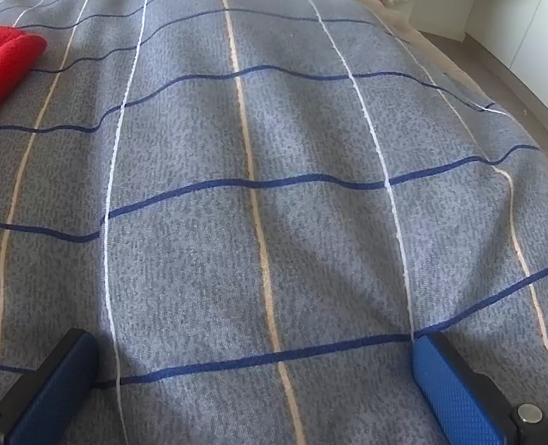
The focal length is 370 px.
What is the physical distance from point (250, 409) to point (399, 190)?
80mm

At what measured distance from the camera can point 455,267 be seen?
10.0 cm

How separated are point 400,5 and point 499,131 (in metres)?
1.468

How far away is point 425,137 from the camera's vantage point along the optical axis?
12.6 centimetres

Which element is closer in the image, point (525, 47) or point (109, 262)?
point (109, 262)

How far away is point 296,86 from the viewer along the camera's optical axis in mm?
134

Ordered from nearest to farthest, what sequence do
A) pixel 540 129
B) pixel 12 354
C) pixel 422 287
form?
pixel 12 354 → pixel 422 287 → pixel 540 129

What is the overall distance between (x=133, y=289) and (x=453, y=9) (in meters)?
2.430

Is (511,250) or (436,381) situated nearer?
(436,381)

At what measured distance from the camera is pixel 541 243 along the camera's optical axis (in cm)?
10.7

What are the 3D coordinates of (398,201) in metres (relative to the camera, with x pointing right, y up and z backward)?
(0.039, 0.007, -0.111)

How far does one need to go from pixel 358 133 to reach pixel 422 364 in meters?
0.079

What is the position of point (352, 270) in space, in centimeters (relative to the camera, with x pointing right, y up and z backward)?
(2.1, -1.3, -9.9)

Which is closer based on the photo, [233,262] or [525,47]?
[233,262]

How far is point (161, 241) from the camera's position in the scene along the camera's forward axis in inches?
3.67

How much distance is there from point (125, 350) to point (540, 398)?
11.2 centimetres

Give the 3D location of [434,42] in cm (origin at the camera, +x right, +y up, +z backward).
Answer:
(93.1, 102.7, -178.9)

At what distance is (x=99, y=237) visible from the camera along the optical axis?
3.79 inches

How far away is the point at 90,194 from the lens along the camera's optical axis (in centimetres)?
10.6

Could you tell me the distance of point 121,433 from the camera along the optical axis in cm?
7.1

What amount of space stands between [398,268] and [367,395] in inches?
1.47

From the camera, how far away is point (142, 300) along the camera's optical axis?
8.5 cm

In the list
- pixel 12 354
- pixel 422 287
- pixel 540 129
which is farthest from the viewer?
pixel 540 129
